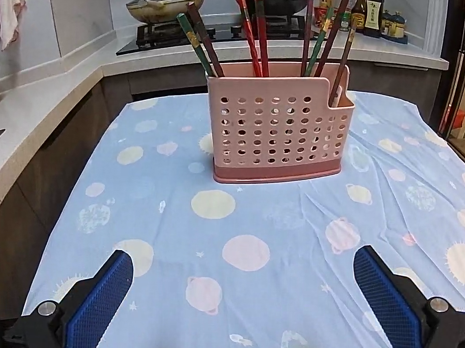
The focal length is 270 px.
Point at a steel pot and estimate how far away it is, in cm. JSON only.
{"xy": [163, 5], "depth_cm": 80.4}
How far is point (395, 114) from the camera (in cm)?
53.2
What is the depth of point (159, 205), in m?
0.328
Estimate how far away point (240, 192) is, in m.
0.347
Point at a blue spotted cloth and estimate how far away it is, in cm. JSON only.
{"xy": [243, 340], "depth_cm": 20.0}
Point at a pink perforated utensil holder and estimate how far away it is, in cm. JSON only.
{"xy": [275, 129], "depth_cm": 31.9}
